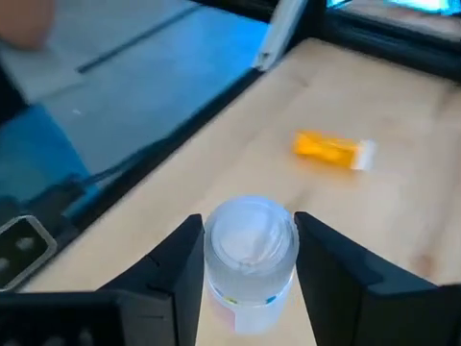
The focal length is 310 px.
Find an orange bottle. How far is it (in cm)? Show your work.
Location: (345, 153)
Opposite edges: (332, 164), (336, 138)
Span in pixels = sqrt((336 - 332)^2 + (164 - 138)^2) = 26 px
Real span: about 2.3 cm
Distance = focal length * real span / span in pixels = 310 * 2.3 / 26 = 27.4 cm
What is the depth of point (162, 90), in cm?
161.0
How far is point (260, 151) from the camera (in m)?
0.29
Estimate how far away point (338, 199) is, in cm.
25.8
